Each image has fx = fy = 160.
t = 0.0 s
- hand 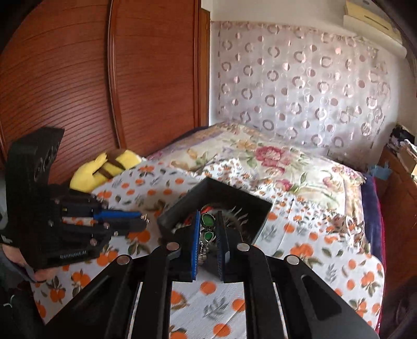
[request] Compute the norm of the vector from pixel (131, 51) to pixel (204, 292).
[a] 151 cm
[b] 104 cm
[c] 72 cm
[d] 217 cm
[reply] [b] 104 cm
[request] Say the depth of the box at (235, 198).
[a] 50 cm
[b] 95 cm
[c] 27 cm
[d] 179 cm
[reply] [c] 27 cm
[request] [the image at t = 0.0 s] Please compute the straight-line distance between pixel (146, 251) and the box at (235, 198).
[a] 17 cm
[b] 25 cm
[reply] [a] 17 cm
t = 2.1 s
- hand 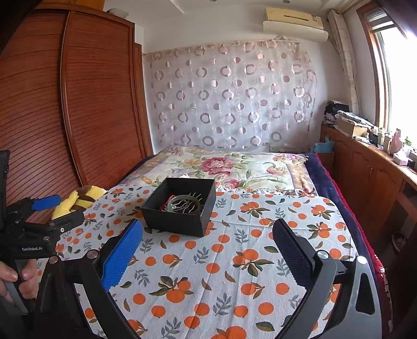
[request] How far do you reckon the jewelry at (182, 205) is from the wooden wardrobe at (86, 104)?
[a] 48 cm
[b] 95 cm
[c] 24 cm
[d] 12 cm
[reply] [b] 95 cm
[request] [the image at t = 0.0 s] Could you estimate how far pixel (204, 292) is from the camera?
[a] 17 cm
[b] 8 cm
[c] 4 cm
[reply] [a] 17 cm
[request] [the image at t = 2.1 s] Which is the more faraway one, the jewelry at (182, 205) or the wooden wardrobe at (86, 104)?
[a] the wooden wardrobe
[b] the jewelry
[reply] [a] the wooden wardrobe
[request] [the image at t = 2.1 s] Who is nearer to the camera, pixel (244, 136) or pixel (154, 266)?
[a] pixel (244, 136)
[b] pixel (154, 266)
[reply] [b] pixel (154, 266)
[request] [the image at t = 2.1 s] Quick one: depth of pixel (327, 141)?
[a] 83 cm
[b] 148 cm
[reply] [b] 148 cm
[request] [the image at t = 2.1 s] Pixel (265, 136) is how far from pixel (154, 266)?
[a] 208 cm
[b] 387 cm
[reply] [a] 208 cm
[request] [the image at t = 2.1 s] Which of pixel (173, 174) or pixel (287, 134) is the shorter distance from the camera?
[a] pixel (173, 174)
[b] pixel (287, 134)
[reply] [a] pixel (173, 174)
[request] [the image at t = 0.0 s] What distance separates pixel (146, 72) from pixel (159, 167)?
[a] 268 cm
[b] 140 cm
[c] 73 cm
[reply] [c] 73 cm
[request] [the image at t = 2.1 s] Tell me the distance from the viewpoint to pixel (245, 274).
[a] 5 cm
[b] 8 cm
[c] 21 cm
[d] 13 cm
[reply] [c] 21 cm
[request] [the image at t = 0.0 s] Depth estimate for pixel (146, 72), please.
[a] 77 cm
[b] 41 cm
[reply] [a] 77 cm
